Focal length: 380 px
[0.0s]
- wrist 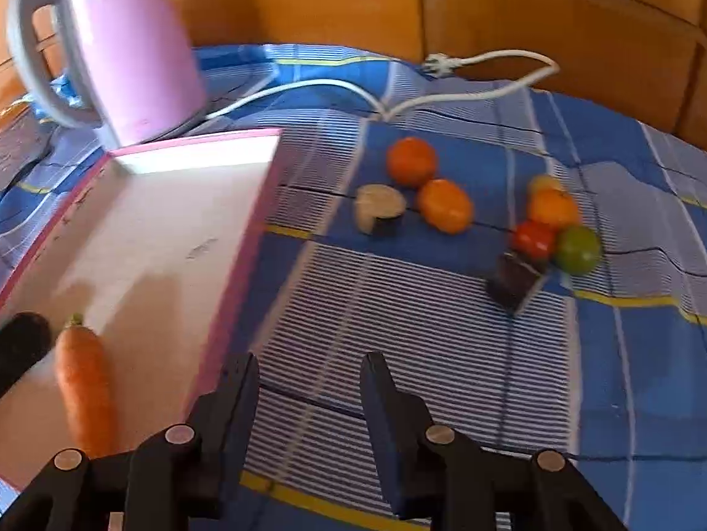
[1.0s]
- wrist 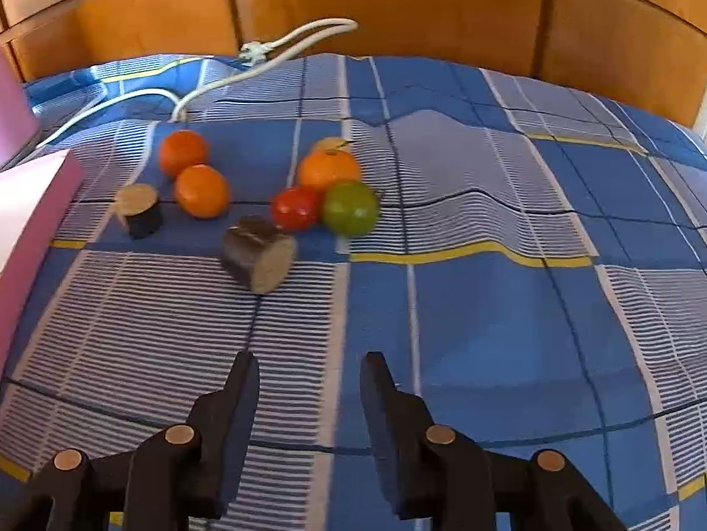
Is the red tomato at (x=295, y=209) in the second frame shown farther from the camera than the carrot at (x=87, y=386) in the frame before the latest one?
Yes
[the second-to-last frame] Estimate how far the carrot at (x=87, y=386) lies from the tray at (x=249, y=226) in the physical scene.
132 mm
